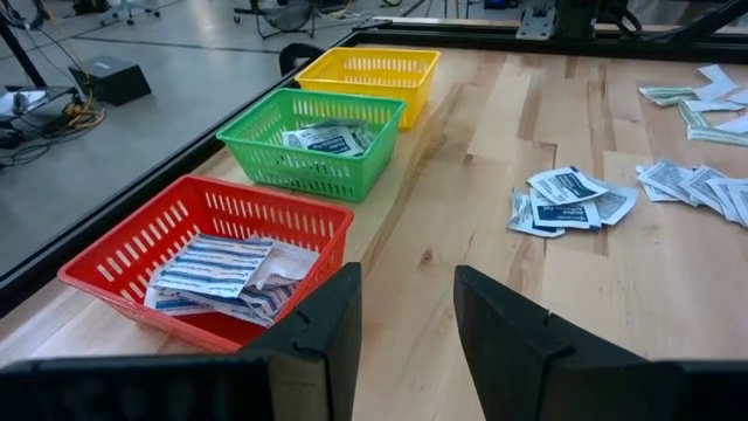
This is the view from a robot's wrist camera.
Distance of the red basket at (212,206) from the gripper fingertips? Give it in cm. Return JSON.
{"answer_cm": 24.0}
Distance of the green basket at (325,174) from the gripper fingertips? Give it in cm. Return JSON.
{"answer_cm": 23.4}
